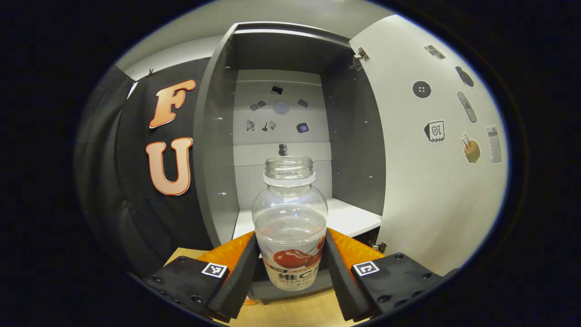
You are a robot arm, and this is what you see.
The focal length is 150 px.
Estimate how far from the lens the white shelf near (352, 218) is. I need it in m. 0.314 m
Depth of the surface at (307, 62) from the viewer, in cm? 43.9 cm
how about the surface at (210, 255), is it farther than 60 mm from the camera Yes
